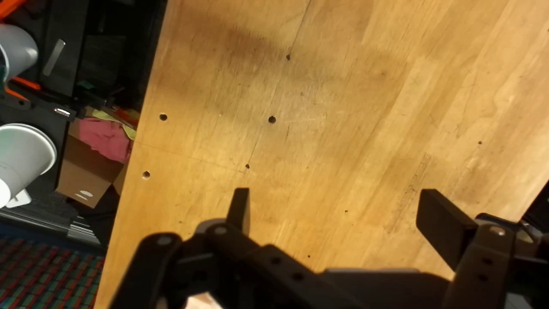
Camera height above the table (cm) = 38.1
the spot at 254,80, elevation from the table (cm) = 0.0
